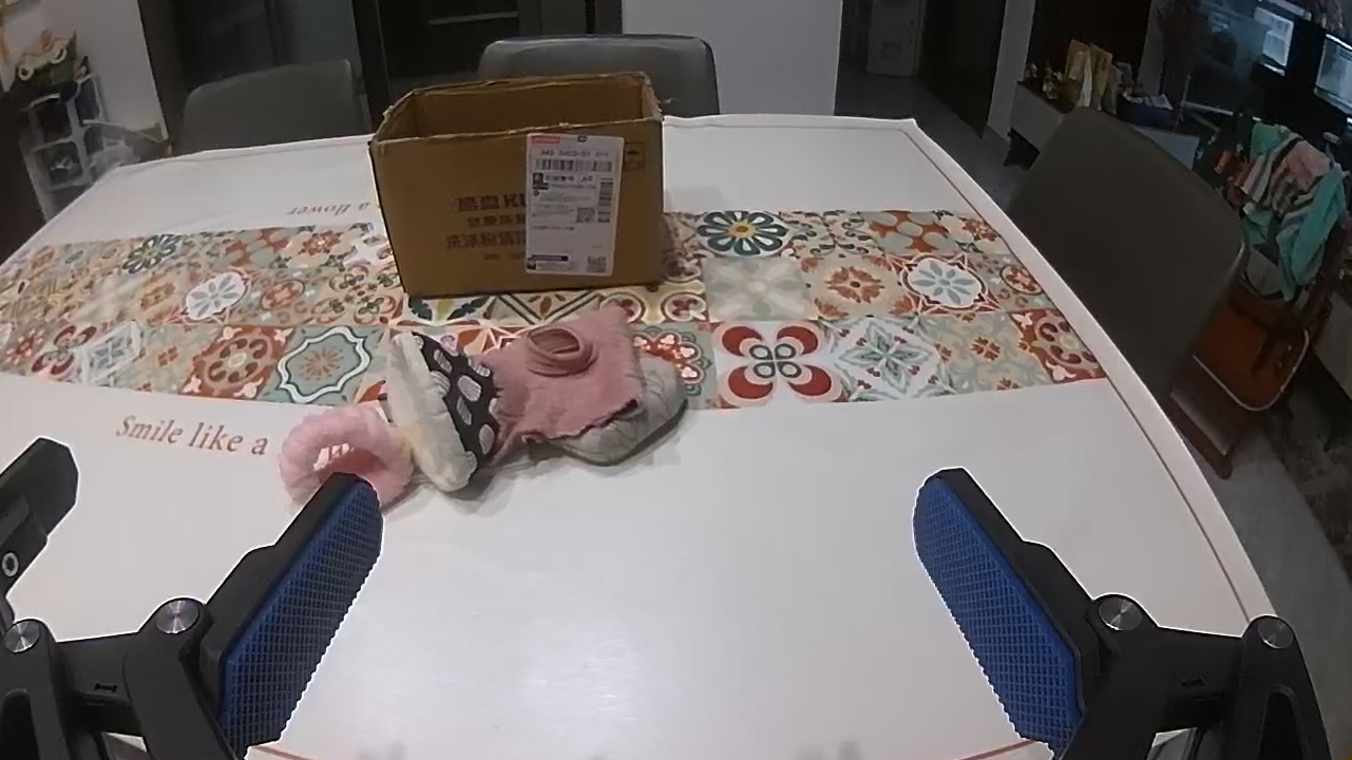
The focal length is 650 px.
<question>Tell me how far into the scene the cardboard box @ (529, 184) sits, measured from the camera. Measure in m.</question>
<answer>I'd estimate 0.502 metres.</answer>
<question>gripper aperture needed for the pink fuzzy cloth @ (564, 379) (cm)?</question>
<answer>It's about 9.7 centimetres across.</answer>
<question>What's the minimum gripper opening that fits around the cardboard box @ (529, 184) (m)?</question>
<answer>I'd say 0.229 metres.</answer>
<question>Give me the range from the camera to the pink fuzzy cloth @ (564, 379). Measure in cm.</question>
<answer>It's 44.0 centimetres away.</answer>
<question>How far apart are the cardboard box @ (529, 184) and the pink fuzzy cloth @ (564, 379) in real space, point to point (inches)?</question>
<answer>About 6.3 inches.</answer>
